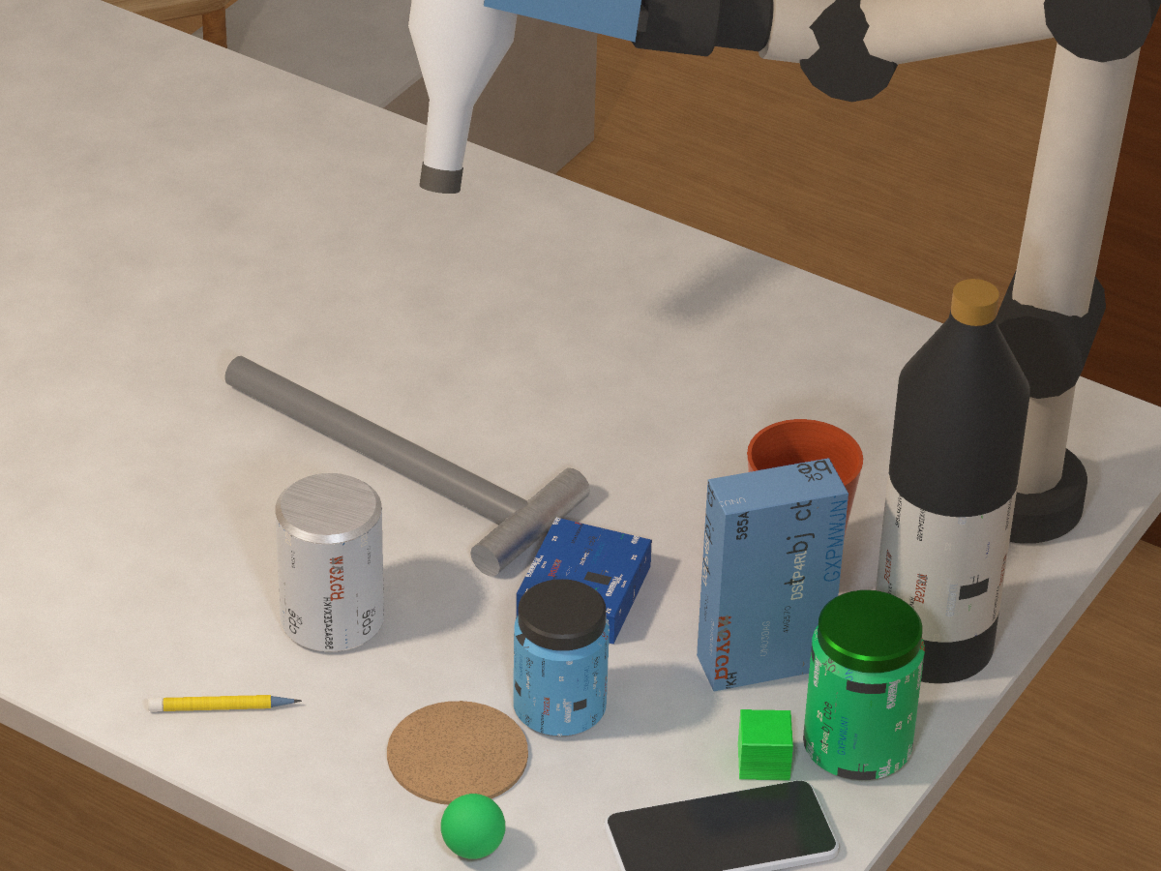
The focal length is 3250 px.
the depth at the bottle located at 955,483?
about 7.1 feet
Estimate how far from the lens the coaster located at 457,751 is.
about 7.3 feet
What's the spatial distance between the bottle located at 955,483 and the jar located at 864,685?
about 0.5 feet
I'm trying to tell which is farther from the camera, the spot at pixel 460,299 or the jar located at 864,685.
the spot at pixel 460,299
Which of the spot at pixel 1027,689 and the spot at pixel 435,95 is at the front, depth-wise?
the spot at pixel 435,95
